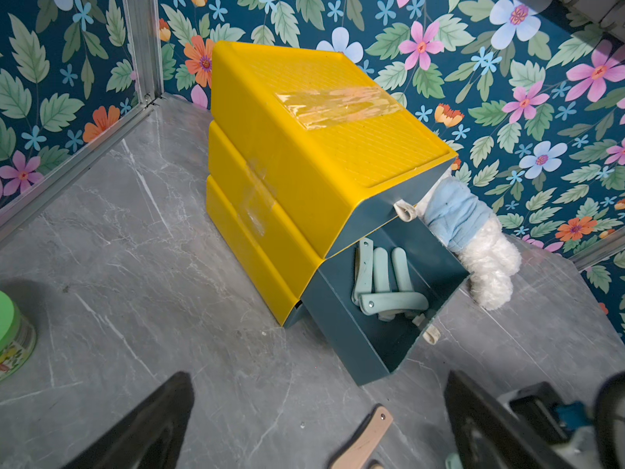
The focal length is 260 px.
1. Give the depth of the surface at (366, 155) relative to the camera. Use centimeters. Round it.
Approx. 22 centimeters.
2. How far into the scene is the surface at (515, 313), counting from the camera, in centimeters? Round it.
Approx. 51 centimeters.
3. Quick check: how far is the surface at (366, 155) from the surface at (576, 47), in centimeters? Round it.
Approx. 53 centimeters.
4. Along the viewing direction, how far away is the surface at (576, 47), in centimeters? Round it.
Approx. 44 centimeters.
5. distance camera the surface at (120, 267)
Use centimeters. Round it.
Approx. 33 centimeters.
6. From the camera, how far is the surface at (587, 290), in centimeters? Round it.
Approx. 66 centimeters.
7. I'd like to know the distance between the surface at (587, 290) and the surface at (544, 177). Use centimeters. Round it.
Approx. 32 centimeters.
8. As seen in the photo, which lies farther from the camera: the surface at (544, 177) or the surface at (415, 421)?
The surface at (544, 177).
